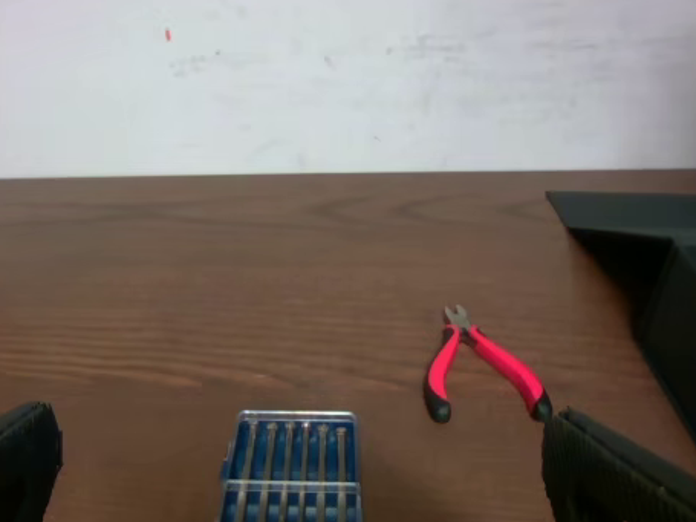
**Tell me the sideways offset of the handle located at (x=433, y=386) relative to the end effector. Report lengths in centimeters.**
right by 8.0

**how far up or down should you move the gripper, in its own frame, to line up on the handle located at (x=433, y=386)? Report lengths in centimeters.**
down by 13.2

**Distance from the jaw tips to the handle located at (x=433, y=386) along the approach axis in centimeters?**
16.7

